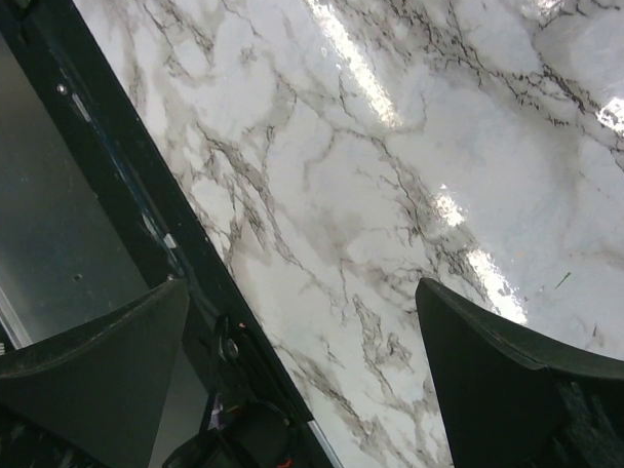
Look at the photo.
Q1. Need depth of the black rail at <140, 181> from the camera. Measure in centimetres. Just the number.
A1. 42.4

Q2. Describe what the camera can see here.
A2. Two dark gripper fingers reach in from the bottom of the view over a shiny, marble-patterned surface that has nothing large lying on it. A long dark strip runs diagonally along the left side, with a grey area beyond it and some dark parts near the bottom. Bright light reflections show on the marble pattern.

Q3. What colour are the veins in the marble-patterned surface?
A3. The veins are grey.

